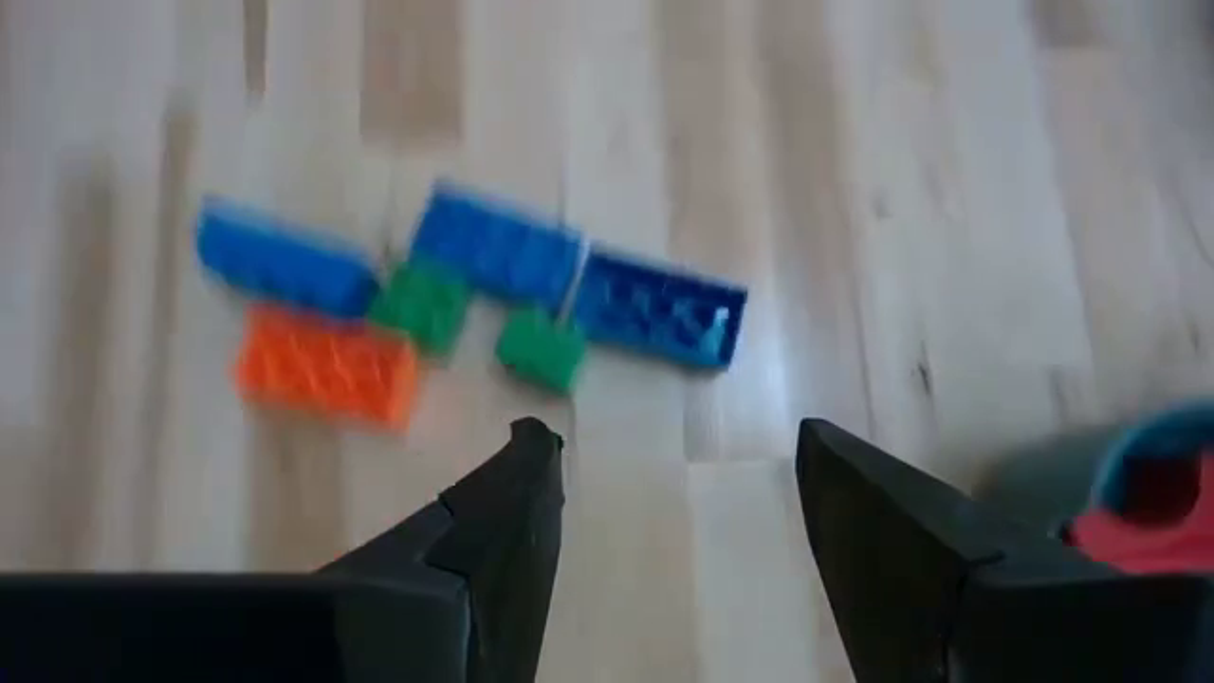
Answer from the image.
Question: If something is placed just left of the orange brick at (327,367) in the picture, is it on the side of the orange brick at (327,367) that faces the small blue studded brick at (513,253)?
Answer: No.

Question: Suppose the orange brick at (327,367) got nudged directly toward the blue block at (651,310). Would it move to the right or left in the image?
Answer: Right.

